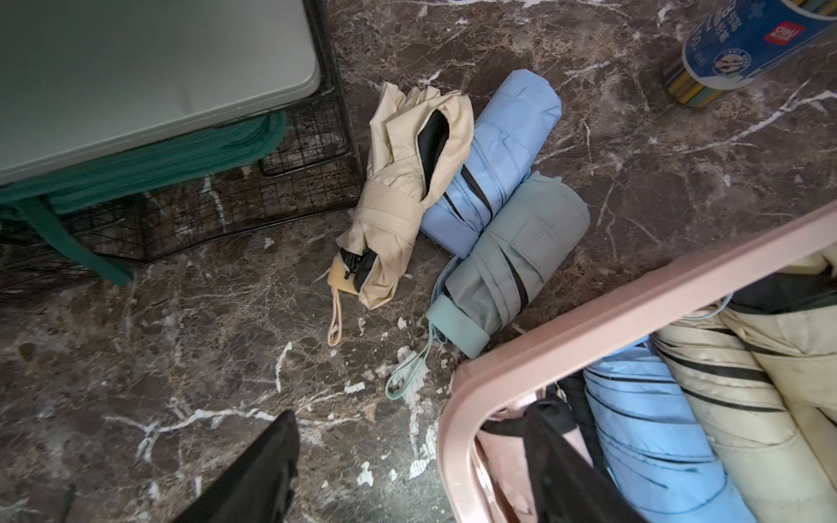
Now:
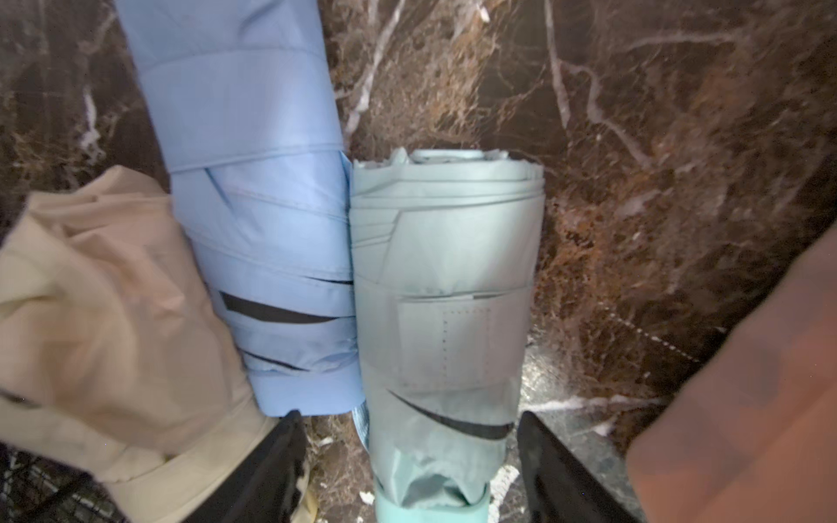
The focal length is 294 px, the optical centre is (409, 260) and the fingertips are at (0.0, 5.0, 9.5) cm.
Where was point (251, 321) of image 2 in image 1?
[464, 185]
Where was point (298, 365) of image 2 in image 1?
[461, 215]
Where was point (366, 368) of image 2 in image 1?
[487, 236]
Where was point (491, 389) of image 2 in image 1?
[537, 274]
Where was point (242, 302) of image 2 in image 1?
[468, 174]
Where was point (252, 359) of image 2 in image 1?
[444, 200]
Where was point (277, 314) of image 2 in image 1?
[476, 190]
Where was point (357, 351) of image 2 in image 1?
[484, 230]
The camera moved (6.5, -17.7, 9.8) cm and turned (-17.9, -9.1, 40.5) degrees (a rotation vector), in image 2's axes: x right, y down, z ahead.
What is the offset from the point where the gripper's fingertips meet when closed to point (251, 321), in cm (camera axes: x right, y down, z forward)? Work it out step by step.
Match in image 1: (464, 185)
Lens distortion: small
Corrected for the turn = (464, 185) rotated by (17.9, 9.1, -40.5) degrees = (413, 38)
Parallax in y = 38 - 321 = -283 px
Pixels from centre = 38 - 260 = -222 px
Depth = (focal length * move down - pixels from centre * move ahead) / parallax = (294 * (-17.7) - (-222) * 9.8) / (-283) = (-5203.8 - (-2175.6)) / (-283) = -3028.2 / (-283) = 10.7 cm
Right of the camera = (x - centre x) * depth / focal length = (251 - 409) * 10.7 / 294 = -5.8 cm
Down from the camera = (y - centre y) * depth / focal length = (321 - 260) * 10.7 / 294 = 2.2 cm
From the fingertips = (right, down, depth) - fingertips = (-5.8, 2.2, 10.7) - (0.0, 5.0, 9.5) = (-5.8, -2.8, 1.2) cm
Is that point where the fingertips would close? no
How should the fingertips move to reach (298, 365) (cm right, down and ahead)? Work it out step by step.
Match in image 1: (461, 215)
Lens distortion: small
Corrected for the turn = (461, 215) rotated by (17.9, 9.1, -40.5) degrees = (433, 72)
Parallax in y = 72 - 365 = -293 px
Pixels from centre = 72 - 260 = -188 px
Depth = (focal length * move down - pixels from centre * move ahead) / parallax = (294 * (-17.7) - (-188) * 9.8) / (-293) = (-5203.8 - (-1842.4)) / (-293) = -3361.4 / (-293) = 11.5 cm
Right of the camera ~ -4.3 cm
Down from the camera ~ 3.9 cm
From the fingertips = (right, down, depth) - fingertips = (-4.3, 3.9, 11.5) - (0.0, 5.0, 9.5) = (-4.3, -1.1, 2.0) cm
Is that point where the fingertips would close? no
